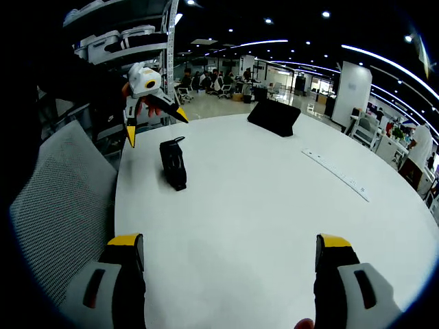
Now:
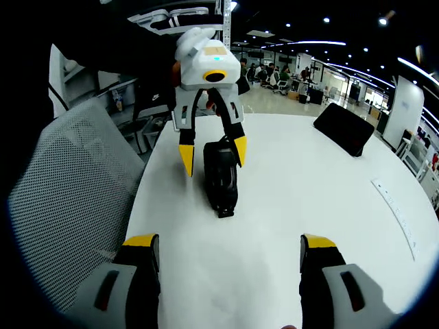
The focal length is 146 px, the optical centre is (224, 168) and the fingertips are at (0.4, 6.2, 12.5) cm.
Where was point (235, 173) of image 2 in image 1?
[181, 158]
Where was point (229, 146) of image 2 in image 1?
[176, 142]
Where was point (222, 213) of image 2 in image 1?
[178, 187]
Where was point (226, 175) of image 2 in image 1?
[175, 158]
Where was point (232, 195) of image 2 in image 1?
[181, 172]
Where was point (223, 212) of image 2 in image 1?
[178, 187]
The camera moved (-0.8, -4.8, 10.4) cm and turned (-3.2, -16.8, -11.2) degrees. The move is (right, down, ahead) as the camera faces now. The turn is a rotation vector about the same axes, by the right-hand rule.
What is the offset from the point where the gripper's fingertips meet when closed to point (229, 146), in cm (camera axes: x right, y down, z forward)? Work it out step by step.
Match in image 1: (176, 142)
Lens distortion: too large to triangulate
Depth by eye ≈ 21.2 cm
Right of the camera = (x − centre x) × depth / focal length = (229 − 224) × 21.2 / 146 = 0.7 cm
Down from the camera = (y − centre y) × depth / focal length = (146 − 168) × 21.2 / 146 = -3.2 cm
Offset = (right, down, depth) − fingertips = (0.7, -3.2, 21.2) − (0.4, 6.2, 12.5) = (0.3, -9.4, 8.7) cm
Between the fingers? no
